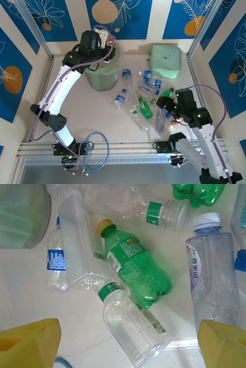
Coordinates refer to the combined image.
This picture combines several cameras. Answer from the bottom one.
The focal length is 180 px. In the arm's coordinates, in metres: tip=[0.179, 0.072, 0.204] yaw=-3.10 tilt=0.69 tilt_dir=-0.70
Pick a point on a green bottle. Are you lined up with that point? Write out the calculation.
Green bottle: at (137, 266)
Where the gripper would land if lowered vertically: (190, 289)
Offset right in the image: about -0.072 m
Offset up in the image: about 0.026 m
Image right, in the arm's axes = (cos(yaw), sin(yaw)) = (cos(-3.10), sin(-3.10)) = (-0.999, -0.042)
Image up, in the arm's axes = (-sin(yaw), cos(yaw)) = (0.042, -0.999)
Move = offset right * image right + offset up * image up = -0.072 * (-0.999, -0.042) + 0.026 * (0.042, -0.999) = (0.073, -0.023) m
Goal = tip + move = (0.179, 0.072) + (0.073, -0.023) = (0.252, 0.049) m
Length of the move = sqrt(0.073^2 + (-0.023)^2) = 0.077 m
Lined up (within 0.02 m)? 0.077 >= 0.02, so no
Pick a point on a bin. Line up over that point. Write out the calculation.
Bin: at (11, 201)
Where the gripper would land if lowered vertically: (190, 289)
Offset right in the image: about -0.341 m
Offset up in the image: about 0.153 m
Image right, in the arm's axes = (cos(yaw), sin(yaw)) = (cos(-3.10), sin(-3.10)) = (-0.999, -0.042)
Image up, in the arm's axes = (-sin(yaw), cos(yaw)) = (0.042, -0.999)
Move = offset right * image right + offset up * image up = -0.341 * (-0.999, -0.042) + 0.153 * (0.042, -0.999) = (0.347, -0.139) m
Goal = tip + move = (0.179, 0.072) + (0.347, -0.139) = (0.526, -0.067) m
Length of the move = sqrt(0.347^2 + (-0.139)^2) = 0.374 m
Lined up before moving (within 0.02 m)? 0.374 >= 0.02, so no
